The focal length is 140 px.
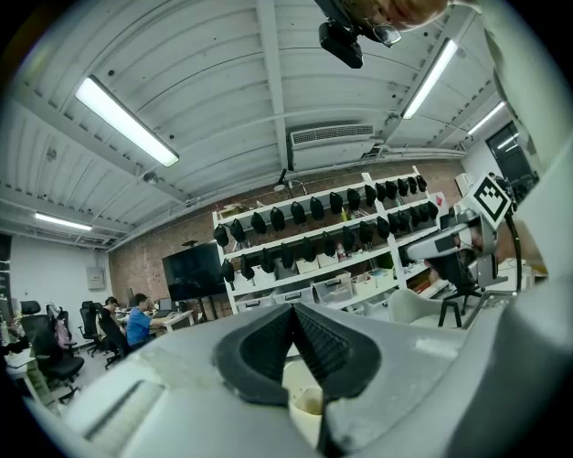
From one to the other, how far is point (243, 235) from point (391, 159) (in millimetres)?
2956

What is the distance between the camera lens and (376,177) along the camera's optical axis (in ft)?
7.229

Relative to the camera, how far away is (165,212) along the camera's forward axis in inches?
93.18

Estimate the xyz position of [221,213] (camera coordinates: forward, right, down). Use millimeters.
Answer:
(1607, -801, -194)

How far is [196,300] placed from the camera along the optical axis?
1990mm

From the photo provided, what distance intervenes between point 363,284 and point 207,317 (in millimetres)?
2465

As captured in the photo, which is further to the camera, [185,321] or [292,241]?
[185,321]

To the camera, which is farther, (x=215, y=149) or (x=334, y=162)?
(x=334, y=162)

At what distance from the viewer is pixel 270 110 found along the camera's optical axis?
131.8cm

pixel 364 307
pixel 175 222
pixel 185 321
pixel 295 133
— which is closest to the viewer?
pixel 364 307

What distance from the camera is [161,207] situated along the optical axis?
2.383m

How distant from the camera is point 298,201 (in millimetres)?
1517

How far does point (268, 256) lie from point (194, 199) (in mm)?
1900

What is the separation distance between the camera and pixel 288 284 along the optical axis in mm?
1654

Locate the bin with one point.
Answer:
(304, 399)

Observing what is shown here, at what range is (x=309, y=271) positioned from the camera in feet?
4.702

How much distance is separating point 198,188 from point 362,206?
9.564 ft

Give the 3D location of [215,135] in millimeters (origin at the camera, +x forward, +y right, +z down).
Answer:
(1257, -783, -1030)
